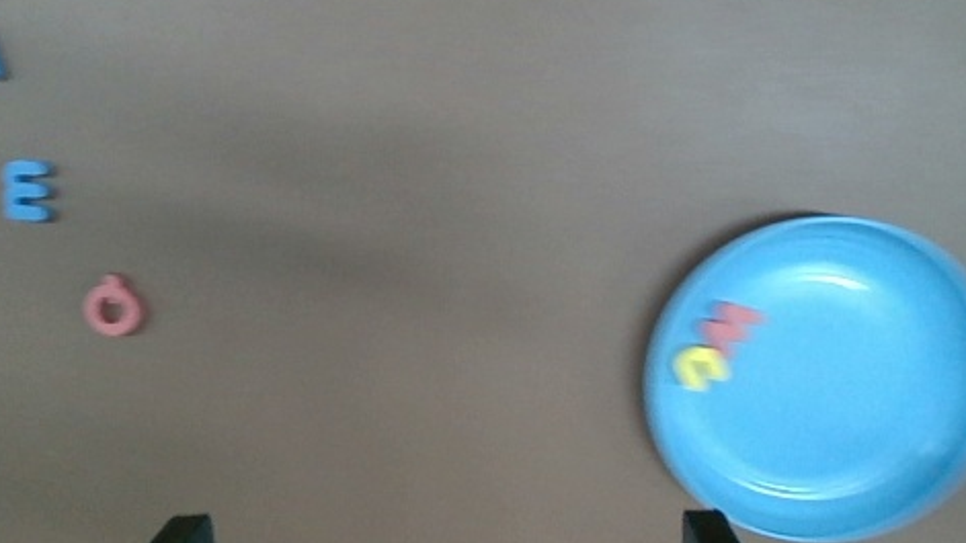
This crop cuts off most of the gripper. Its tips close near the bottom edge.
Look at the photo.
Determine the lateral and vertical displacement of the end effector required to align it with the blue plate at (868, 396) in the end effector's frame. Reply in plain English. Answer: Move the gripper 23.3 cm to the right and 7.3 cm down.
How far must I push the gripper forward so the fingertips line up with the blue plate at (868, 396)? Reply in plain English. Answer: 30.1 cm in the pointing direction.
